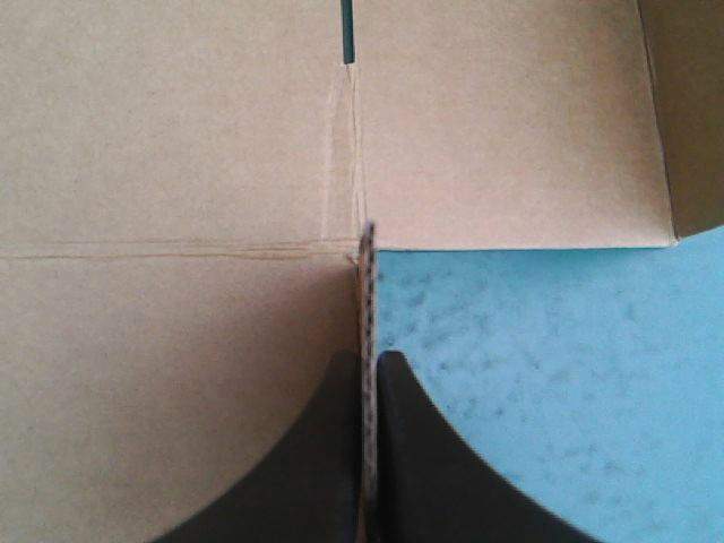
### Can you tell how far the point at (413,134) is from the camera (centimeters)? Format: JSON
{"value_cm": 16.8}

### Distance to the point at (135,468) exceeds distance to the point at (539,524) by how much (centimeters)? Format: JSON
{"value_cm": 7.9}

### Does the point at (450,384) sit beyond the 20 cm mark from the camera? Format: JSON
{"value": false}

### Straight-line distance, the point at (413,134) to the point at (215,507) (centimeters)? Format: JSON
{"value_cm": 12.5}

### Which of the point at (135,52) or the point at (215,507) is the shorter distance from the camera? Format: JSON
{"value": "point at (215,507)"}

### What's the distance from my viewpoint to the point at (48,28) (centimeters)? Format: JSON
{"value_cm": 15.9}

